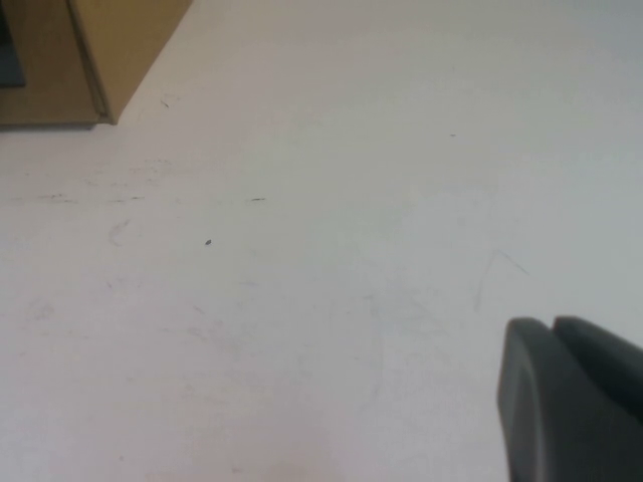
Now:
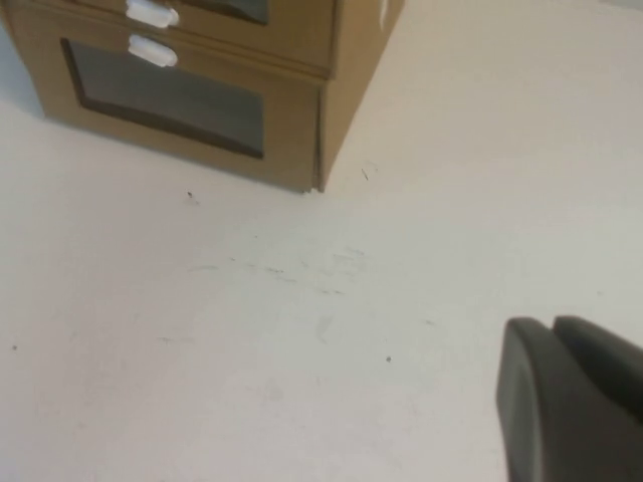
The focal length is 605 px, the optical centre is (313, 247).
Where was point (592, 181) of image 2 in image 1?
[417, 66]
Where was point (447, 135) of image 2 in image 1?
[256, 64]
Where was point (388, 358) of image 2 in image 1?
[208, 242]
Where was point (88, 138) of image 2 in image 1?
out of view
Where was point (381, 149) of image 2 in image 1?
[183, 84]
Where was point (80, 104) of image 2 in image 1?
out of view
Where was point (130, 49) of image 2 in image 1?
out of view
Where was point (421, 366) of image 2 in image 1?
[253, 238]
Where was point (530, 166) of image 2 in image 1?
[350, 68]
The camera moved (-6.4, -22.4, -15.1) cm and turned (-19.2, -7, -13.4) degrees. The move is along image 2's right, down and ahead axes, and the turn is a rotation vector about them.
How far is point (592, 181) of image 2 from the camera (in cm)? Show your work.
Match in image 1: (417, 66)
Lens distortion: small
Without the rotation = (417, 66) rotated by (19.2, 7, 13.4) degrees = (596, -153)
Parallax in y = -153 - 181 = -334 px
Pixels from centre = -153 - 247 = -400 px
Depth = (focal length × move down - pixels from centre × move ahead) / parallax = (605 × (-22.4) - (-400) × (-15.1)) / (-334) = (-13552 - 6040) / (-334) = -19592 / (-334) = 58.7 cm
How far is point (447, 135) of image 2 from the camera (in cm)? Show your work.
Match in image 1: (256, 64)
Lens distortion: small
Without the rotation = (256, 64) rotated by (19.2, 7, 13.4) degrees = (405, -192)
Parallax in y = -192 - 135 = -327 px
Pixels from centre = -192 - 247 = -439 px
Depth = (focal length × move down - pixels from centre × move ahead) / parallax = (605 × (-22.4) - (-439) × (-15.1)) / (-327) = (-13552 - 6628.9) / (-327) = -20180.9 / (-327) = 61.7 cm
